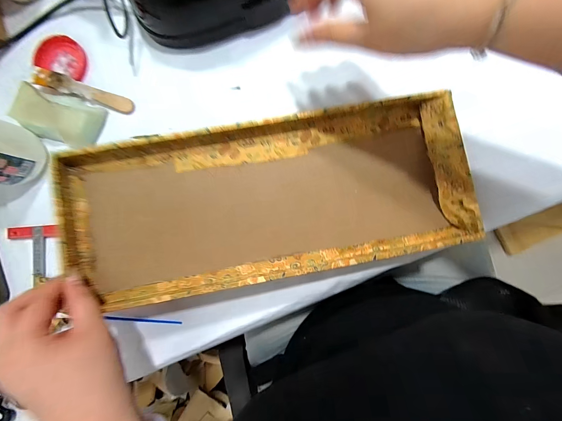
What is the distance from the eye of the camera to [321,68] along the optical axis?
1.120 ft

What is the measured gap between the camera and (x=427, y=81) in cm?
41.2

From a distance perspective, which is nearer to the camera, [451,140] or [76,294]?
[76,294]

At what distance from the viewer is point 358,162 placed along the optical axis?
0.31 meters

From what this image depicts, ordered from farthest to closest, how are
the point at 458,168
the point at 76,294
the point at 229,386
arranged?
the point at 229,386 > the point at 458,168 > the point at 76,294

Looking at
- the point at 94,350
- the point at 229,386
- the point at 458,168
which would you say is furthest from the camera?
the point at 229,386

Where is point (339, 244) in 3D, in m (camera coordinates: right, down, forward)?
(0.067, 0.039, 0.305)

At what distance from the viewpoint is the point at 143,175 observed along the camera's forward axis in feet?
0.97

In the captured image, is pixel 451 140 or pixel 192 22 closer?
pixel 451 140

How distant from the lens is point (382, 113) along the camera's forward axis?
0.32m

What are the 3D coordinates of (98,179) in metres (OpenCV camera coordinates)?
(-0.201, -0.034, 0.292)

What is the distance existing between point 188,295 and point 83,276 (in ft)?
0.39

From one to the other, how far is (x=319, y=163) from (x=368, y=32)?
138mm

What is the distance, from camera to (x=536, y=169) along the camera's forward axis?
31.4 cm

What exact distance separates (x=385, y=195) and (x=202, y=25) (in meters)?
0.31

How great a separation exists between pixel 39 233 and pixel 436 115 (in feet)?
1.69

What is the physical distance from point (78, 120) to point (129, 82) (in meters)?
0.08

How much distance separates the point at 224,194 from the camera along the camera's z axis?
0.988 feet

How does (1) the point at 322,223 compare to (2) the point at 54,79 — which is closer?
(1) the point at 322,223

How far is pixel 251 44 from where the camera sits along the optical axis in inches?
13.62

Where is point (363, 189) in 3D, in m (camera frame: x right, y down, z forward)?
(0.097, -0.025, 0.312)

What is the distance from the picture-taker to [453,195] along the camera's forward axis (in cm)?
29.6

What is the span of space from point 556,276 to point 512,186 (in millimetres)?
987
